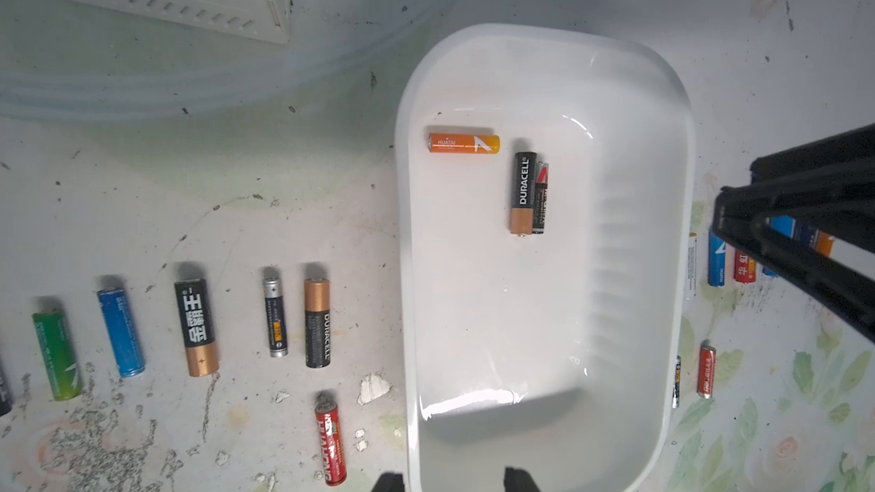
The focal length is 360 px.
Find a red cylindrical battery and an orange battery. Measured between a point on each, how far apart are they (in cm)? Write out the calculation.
Red cylindrical battery: at (328, 422), depth ~ 21.6 cm
Orange battery: at (448, 143), depth ~ 21.1 cm
Difference in the image plane ~ 17.2 cm
Depth difference = 21.6 - 21.1 = 0.5 cm
Total distance = sqrt(difference in the image plane**2 + depth difference**2) = sqrt(17.2**2 + 0.5**2) = 17.2 cm
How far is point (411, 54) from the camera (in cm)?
20.5
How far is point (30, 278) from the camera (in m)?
0.176
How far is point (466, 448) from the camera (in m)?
0.251
